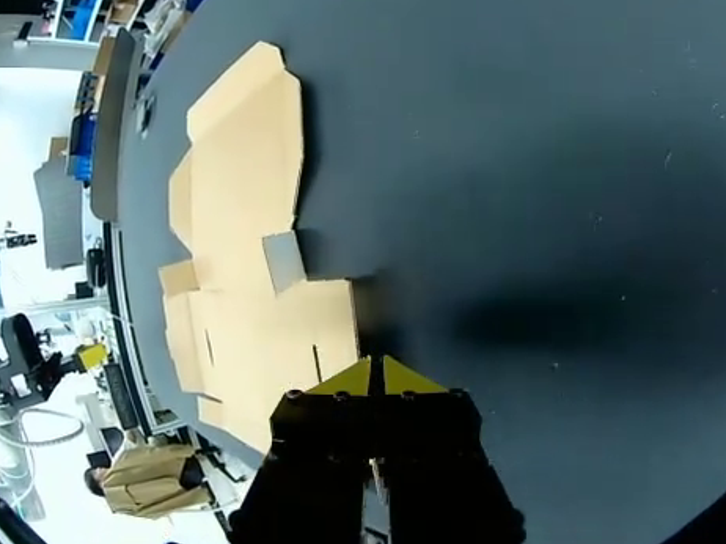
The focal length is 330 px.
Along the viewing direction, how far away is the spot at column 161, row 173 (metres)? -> 0.441 m.
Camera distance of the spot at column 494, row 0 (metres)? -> 0.125 m.
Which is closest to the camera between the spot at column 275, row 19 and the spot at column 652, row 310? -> The spot at column 652, row 310.
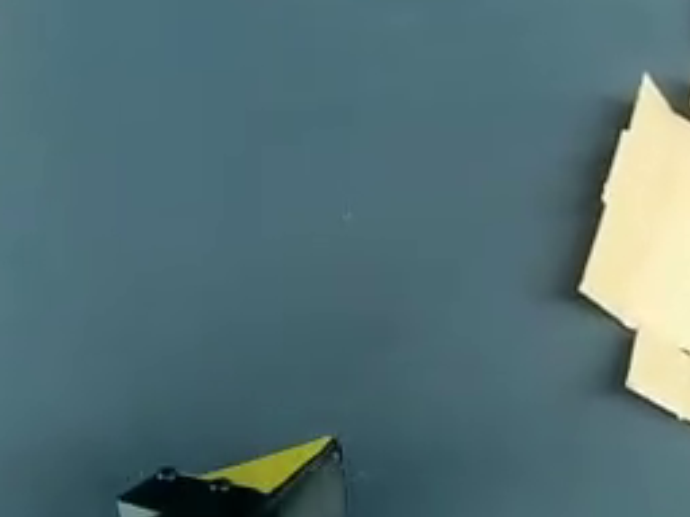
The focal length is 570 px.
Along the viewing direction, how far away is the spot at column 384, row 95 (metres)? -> 0.306 m.
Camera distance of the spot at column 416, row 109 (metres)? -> 0.302 m.
